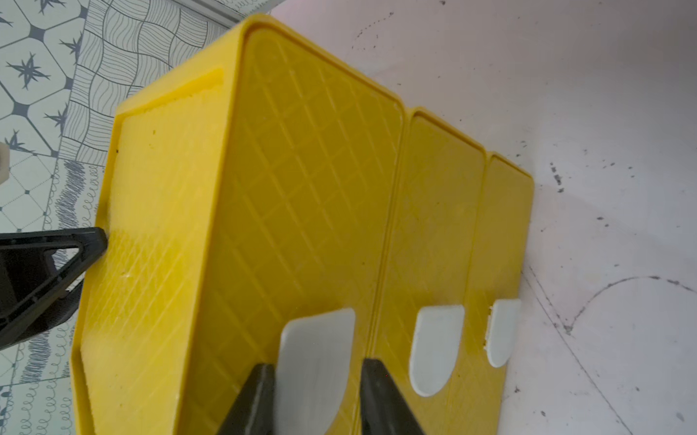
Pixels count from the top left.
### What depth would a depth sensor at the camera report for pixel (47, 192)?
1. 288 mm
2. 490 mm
2

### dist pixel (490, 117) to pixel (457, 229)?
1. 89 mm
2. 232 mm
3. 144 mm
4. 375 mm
3

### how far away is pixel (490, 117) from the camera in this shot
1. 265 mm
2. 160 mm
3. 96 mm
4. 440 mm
1

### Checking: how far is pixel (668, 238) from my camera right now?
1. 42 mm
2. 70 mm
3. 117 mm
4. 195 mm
4

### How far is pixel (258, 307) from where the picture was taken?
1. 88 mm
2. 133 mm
1

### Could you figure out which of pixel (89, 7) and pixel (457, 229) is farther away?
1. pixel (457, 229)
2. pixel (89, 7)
2

